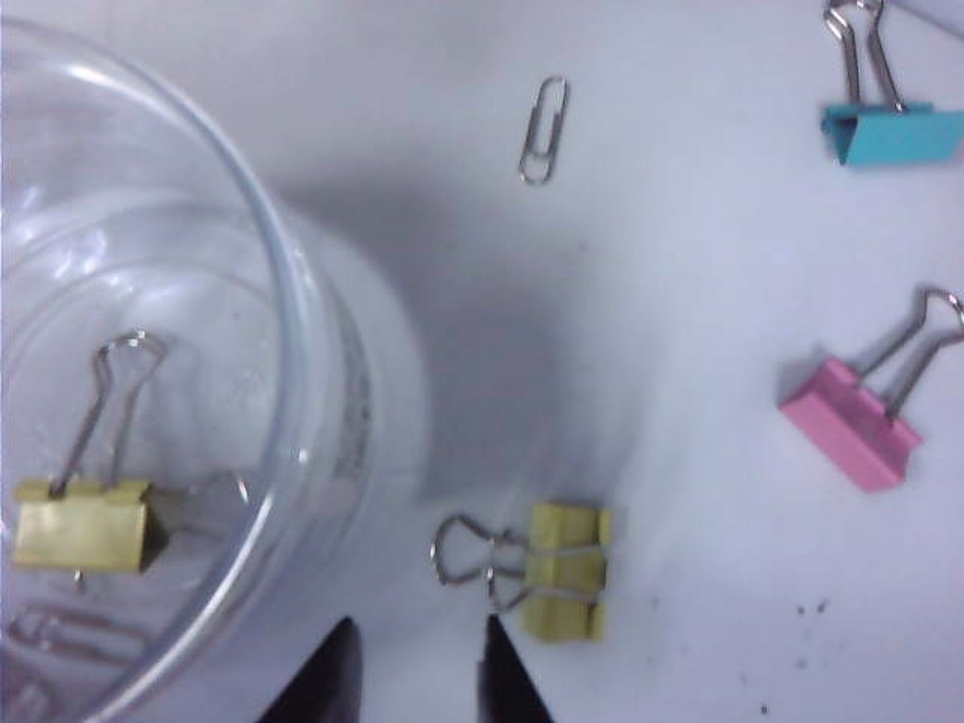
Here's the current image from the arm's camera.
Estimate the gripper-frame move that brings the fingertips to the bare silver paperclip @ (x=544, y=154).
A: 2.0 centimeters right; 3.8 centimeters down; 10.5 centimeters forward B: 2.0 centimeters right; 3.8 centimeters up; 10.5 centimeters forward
B
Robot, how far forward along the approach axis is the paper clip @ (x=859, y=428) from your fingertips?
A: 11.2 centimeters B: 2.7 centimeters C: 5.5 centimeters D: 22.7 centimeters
C
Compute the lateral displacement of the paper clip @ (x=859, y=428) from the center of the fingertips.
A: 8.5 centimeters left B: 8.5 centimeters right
B
